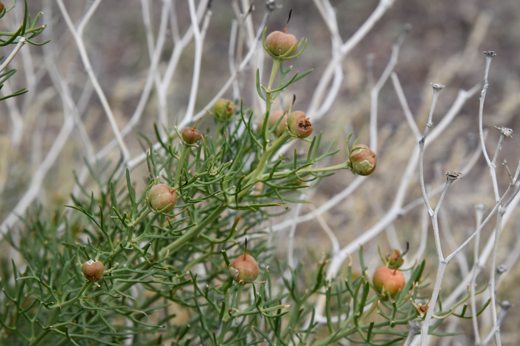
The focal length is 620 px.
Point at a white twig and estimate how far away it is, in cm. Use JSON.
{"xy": [480, 125], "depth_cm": 18.5}
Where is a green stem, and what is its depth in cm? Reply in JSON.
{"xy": [311, 170], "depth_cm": 17.1}
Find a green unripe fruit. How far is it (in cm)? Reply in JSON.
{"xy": [281, 43], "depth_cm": 17.1}
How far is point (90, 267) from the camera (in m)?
0.16
